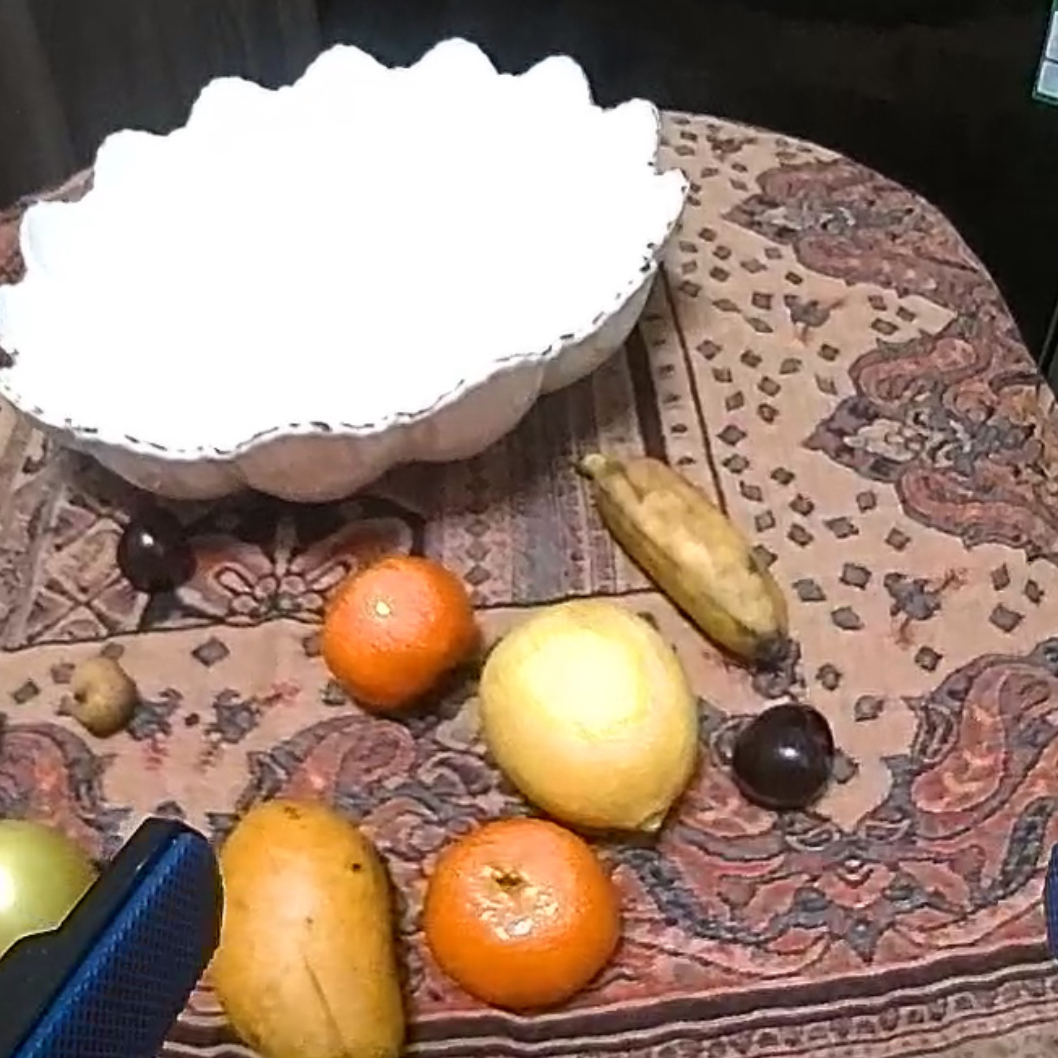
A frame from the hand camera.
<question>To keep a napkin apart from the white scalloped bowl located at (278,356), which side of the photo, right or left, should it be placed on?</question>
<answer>right</answer>
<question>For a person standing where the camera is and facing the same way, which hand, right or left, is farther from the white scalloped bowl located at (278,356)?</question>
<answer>right</answer>
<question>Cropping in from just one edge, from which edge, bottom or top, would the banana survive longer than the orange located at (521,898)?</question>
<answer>bottom</answer>
